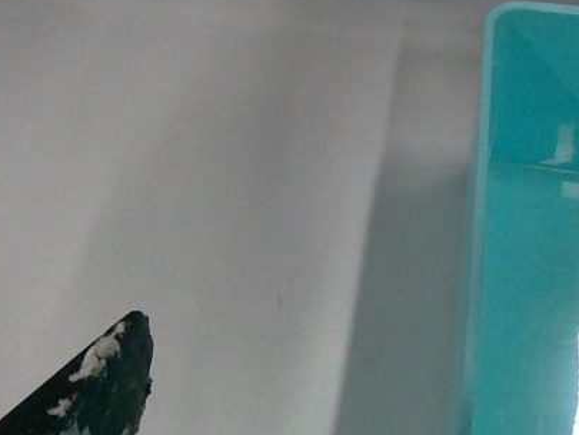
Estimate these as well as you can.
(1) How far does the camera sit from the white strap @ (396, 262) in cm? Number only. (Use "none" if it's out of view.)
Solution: none
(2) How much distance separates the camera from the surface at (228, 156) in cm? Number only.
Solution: 32.3
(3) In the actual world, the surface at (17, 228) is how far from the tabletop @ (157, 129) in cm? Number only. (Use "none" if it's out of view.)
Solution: 9.0
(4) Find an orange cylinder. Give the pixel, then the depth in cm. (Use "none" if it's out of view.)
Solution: none
